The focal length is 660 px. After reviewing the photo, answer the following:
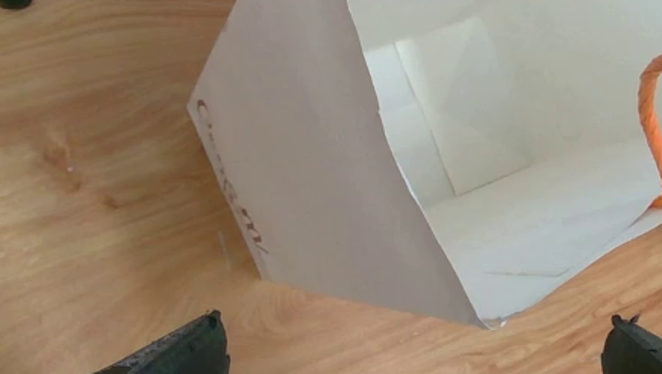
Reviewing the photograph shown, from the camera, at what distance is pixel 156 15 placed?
397 millimetres

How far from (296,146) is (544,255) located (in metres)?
0.090

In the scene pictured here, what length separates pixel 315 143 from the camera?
0.205m

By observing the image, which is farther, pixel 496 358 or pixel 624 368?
pixel 496 358

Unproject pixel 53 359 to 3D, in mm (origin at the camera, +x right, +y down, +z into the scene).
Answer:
(-146, 93, 363)

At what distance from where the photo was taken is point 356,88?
0.537ft

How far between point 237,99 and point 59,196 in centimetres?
15.2

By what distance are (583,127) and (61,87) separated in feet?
0.977

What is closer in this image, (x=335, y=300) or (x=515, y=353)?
(x=335, y=300)

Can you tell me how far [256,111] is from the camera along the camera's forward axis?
0.829 ft

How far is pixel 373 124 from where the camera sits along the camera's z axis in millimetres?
162

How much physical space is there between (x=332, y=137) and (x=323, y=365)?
246 mm

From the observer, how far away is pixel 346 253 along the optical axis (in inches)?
8.61

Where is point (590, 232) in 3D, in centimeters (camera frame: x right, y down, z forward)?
(7.4, 1.3, 18.0)

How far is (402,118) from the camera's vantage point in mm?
433

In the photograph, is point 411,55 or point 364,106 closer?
point 364,106

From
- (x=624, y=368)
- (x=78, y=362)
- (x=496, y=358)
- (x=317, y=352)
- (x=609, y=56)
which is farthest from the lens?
(x=496, y=358)

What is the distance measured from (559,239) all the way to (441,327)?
0.252m

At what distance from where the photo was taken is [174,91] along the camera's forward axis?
0.395 meters

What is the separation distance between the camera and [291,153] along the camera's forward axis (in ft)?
0.757

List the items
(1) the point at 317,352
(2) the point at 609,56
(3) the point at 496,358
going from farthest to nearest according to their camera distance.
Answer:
(3) the point at 496,358 → (1) the point at 317,352 → (2) the point at 609,56

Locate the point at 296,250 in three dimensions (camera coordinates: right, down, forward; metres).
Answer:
(-0.014, 0.027, 0.279)

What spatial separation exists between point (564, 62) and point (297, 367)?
24.4 centimetres
